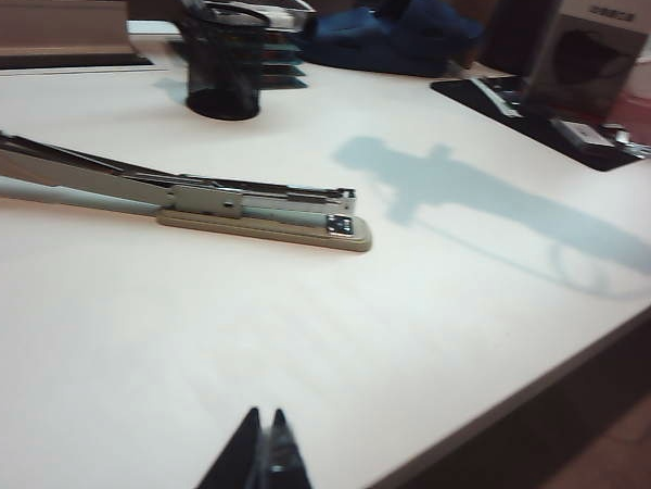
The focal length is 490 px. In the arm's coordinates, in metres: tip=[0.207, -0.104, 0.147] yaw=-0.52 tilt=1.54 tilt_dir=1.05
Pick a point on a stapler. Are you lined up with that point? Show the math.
Stapler: at (174, 190)
Where the gripper would land if it went straight down: below the image
Offset right in the image ≈ -0.085 m
Offset up in the image ≈ 0.257 m
Image right, in the arm's axes = (cos(yaw), sin(yaw)) = (cos(-0.52), sin(-0.52)) = (0.868, -0.497)
Image up, in the arm's axes = (-sin(yaw), cos(yaw)) = (0.497, 0.868)
Move = offset right * image right + offset up * image up = -0.085 * (0.868, -0.497) + 0.257 * (0.497, 0.868) = (0.054, 0.265) m
Target = tip + move = (0.207, -0.104) + (0.054, 0.265) = (0.261, 0.161) m
Length of the move = sqrt(0.054^2 + 0.265^2) = 0.270 m
Lined up (within 0.02 m)? 0.270 >= 0.02, so no
